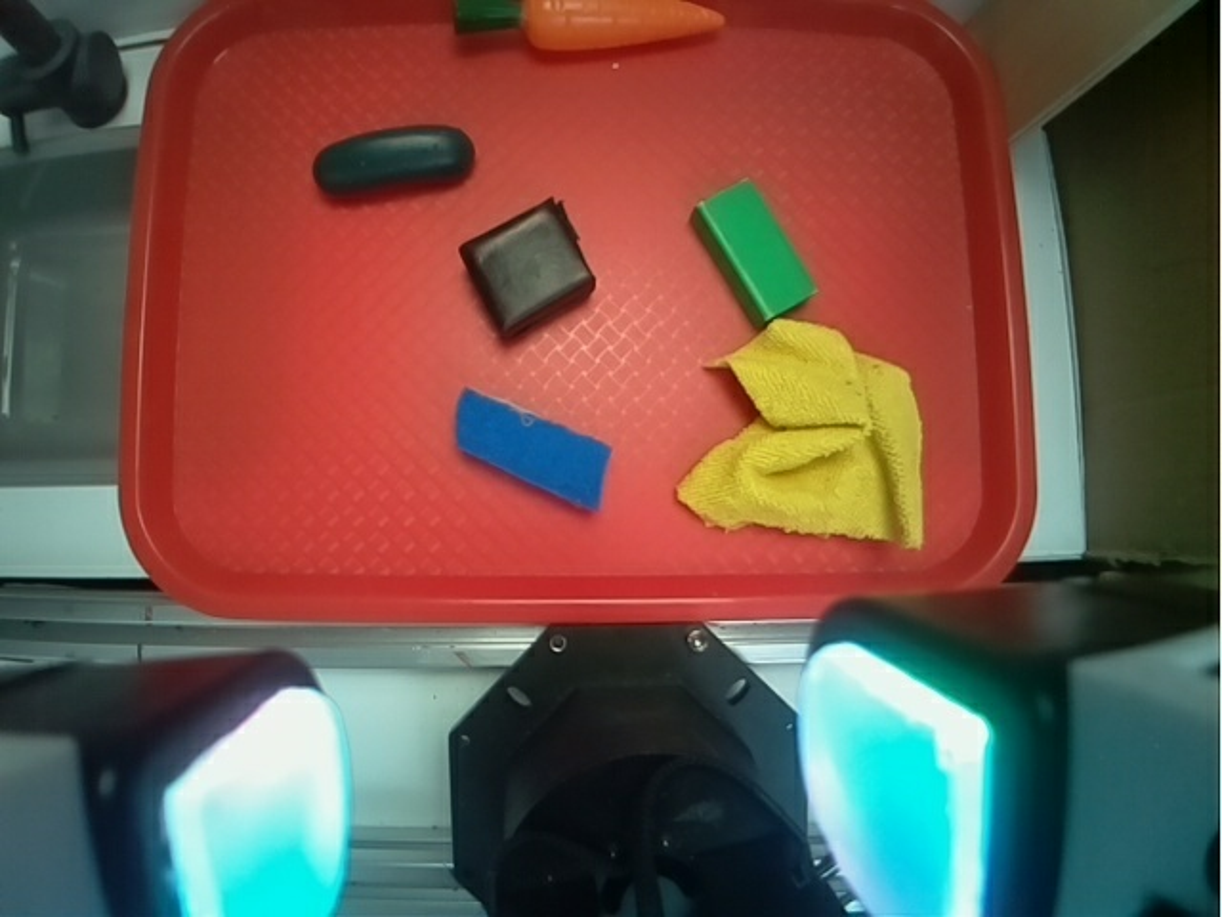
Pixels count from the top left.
1. Which way should the red tray near <172, 516> slide to reach the farther side edge of the photo, right or left?
Right.
2. If this photo were flipped left-to-right, on which side would the plastic pickle near <394, 159> appear, left or right?
Right.
3. Reading the image line by line, starting at the top like a page of text, which of the plastic pickle near <394, 159> or the blue sponge near <533, 447> comes earlier?
The plastic pickle.
